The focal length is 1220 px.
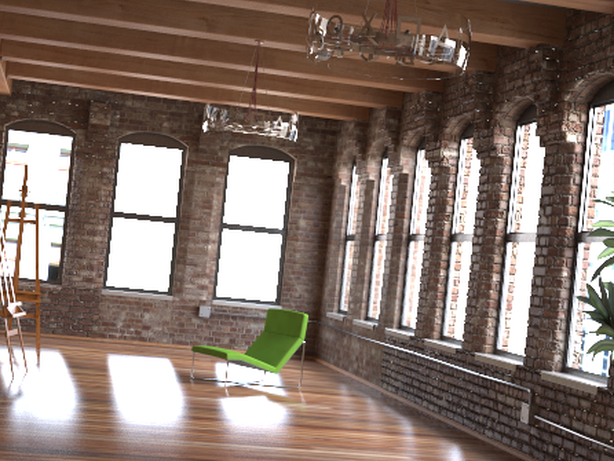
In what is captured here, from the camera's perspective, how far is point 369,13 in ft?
18.5

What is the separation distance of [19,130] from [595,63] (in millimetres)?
9523

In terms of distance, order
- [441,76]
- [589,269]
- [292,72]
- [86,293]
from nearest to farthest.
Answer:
[441,76], [589,269], [292,72], [86,293]

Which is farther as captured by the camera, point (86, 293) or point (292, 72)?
point (86, 293)

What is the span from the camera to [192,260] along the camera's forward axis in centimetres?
1641

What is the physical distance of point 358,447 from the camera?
29.1 ft

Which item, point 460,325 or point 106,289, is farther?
point 106,289

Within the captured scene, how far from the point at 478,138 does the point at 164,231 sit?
6647 millimetres

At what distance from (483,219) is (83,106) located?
7.24m

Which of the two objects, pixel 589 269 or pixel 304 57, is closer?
pixel 589 269

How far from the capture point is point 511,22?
29.9 feet

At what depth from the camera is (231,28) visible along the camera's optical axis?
10171 mm

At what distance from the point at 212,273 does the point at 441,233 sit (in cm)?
527

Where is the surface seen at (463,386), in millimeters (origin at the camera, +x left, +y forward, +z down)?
(-1370, 10678, 1365)

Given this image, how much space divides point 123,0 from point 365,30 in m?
4.80

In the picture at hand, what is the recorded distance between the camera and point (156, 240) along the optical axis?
1647 cm

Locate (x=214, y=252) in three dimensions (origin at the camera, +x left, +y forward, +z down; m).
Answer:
(1.26, 16.53, 0.30)

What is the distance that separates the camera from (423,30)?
18.5 feet

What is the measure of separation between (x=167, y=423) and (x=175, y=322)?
725 centimetres

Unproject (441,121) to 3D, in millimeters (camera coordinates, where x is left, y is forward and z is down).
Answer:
(-1317, 12006, -1066)

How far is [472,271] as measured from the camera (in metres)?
10.8

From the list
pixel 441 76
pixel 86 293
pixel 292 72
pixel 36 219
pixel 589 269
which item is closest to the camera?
pixel 441 76

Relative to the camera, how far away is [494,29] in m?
9.09
